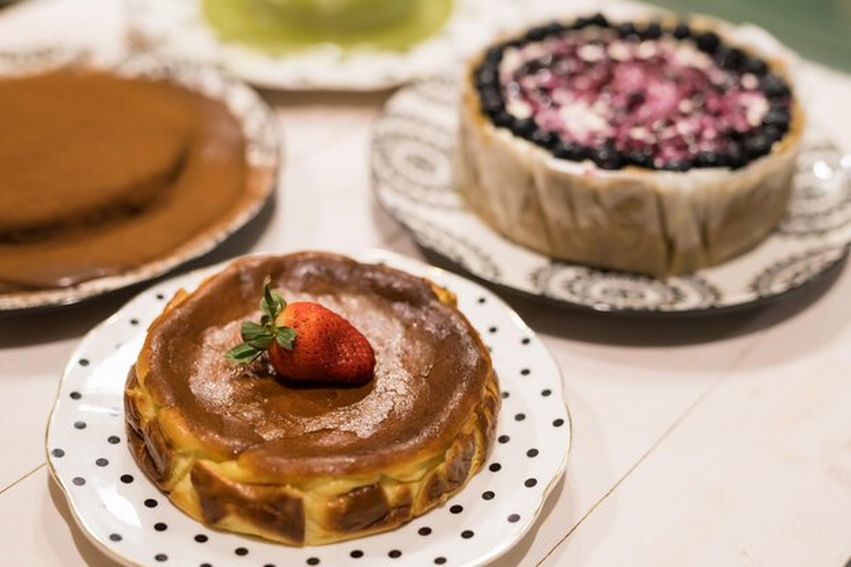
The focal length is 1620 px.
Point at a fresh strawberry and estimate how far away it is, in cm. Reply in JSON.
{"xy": [306, 343], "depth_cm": 67.6}
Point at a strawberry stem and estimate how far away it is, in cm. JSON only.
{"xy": [263, 329], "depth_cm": 68.3}
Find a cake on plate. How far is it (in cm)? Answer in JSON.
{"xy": [307, 411], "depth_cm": 67.7}
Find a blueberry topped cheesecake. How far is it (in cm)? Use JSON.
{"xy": [630, 143], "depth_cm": 84.0}
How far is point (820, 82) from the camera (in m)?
1.085
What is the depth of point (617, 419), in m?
0.773
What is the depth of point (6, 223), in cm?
81.1
